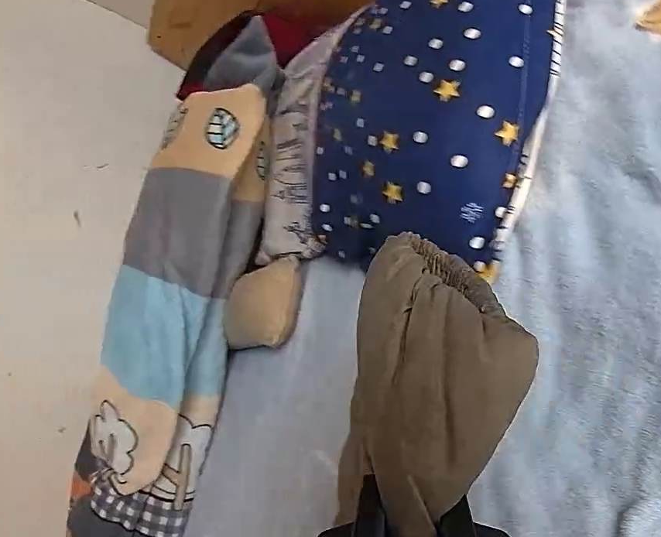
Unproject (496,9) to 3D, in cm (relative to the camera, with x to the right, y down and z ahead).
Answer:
(9.5, -17.1, 25.9)

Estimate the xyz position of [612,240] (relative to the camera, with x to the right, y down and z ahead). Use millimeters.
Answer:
(133, -19, 200)

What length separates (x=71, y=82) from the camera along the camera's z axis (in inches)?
35.49

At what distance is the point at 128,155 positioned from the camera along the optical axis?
96.3cm

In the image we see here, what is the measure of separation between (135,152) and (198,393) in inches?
25.87

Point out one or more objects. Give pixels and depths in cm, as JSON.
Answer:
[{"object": "navy star-print pillow", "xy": [437, 101], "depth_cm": 27.5}]

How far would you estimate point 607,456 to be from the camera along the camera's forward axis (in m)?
0.156

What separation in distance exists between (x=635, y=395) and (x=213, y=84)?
1.731 ft

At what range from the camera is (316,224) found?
0.446 m

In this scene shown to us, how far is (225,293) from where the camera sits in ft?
1.753

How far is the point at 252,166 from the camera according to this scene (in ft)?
1.738

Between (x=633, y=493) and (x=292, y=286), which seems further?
(x=292, y=286)

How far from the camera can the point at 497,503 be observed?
0.623 ft

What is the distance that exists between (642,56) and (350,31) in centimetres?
27.0

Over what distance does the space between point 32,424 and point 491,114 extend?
104.4cm

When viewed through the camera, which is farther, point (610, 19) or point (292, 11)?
point (292, 11)

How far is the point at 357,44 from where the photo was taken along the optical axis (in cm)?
37.4

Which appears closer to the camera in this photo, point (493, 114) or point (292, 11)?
point (493, 114)
